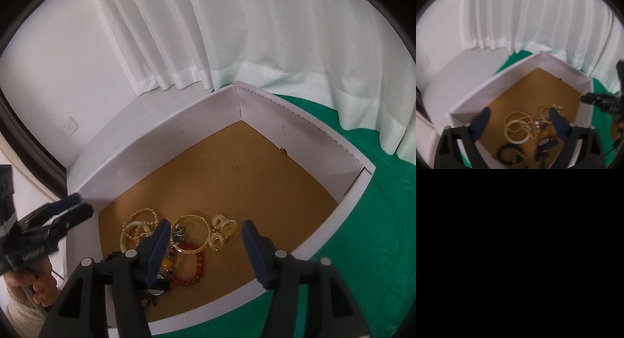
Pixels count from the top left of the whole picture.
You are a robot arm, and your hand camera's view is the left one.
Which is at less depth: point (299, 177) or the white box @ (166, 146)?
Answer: Point (299, 177).
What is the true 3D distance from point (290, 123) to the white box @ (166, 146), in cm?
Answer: 23.9 centimetres.
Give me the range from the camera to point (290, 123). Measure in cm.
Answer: 21.7 centimetres.
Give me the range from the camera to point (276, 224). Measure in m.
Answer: 0.214 metres.
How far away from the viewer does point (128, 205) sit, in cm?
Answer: 32.0 centimetres.
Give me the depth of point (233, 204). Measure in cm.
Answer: 25.3 centimetres.
